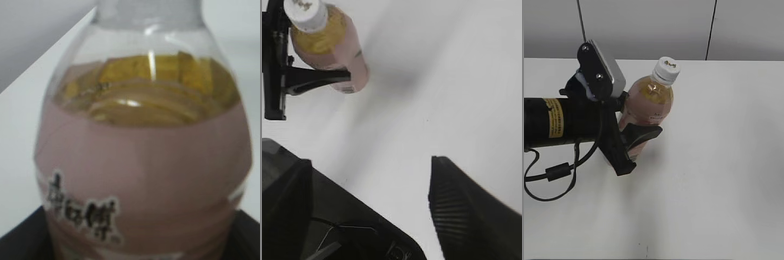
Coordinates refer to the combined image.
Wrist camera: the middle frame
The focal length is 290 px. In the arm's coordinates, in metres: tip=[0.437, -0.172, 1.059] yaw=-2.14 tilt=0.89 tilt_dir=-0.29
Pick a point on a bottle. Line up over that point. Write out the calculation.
Bottle: at (340, 49)
Going straight down, the gripper lands at: (442, 223)
Offset right in the image ≈ -0.066 m
Offset up in the image ≈ 0.159 m
Image right, in the arm's axes = (cos(yaw), sin(yaw)) = (cos(-2.14), sin(-2.14)) = (-0.539, -0.842)
Image up, in the arm's axes = (-sin(yaw), cos(yaw)) = (0.842, -0.539)
Move = offset right * image right + offset up * image up = -0.066 * (-0.539, -0.842) + 0.159 * (0.842, -0.539) = (0.169, -0.030) m
Goal = tip + move = (0.437, -0.172) + (0.169, -0.030) = (0.606, -0.202) m
Length of the move = sqrt(0.169^2 + (-0.030)^2) = 0.172 m
Lined up already (within 0.02 m)? 0.172 >= 0.02, so no
